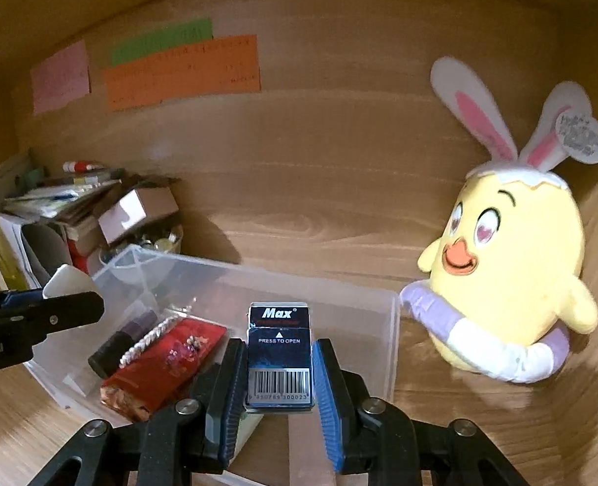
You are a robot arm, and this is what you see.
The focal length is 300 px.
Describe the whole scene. Black gripper fingers with blue pads hold a small dark box in a wood-grain enclosure. Behind it is a clear plastic bin with a red packet and a dark cylindrical item inside, and a cluttered pile of papers and small boxes sits to the left. A yellow plush with bunny ears sits on the right, and pink, green and orange paper notes are stuck to the back wall.
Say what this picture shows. A gripper holds a small dark box marked "Max" in front of a clear plastic bin, with a yellow plush toy with bunny ears off to the right.
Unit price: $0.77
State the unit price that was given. The unit price is $0.77.
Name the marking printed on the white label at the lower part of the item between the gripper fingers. A black barcode
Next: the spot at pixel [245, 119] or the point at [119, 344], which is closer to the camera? the point at [119, 344]
